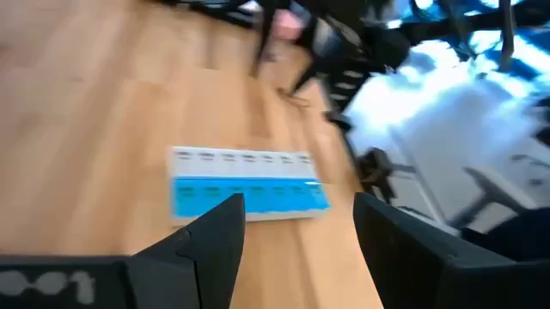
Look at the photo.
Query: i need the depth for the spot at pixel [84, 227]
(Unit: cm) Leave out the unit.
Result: 25.8
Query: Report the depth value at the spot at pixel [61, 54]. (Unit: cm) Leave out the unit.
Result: 38.9
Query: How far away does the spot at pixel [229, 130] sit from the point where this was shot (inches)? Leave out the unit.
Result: 16.8
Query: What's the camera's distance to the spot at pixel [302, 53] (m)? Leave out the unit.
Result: 0.738
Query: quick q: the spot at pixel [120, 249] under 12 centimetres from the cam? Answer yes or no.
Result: no
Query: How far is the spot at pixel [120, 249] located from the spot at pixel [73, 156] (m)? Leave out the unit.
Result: 0.121
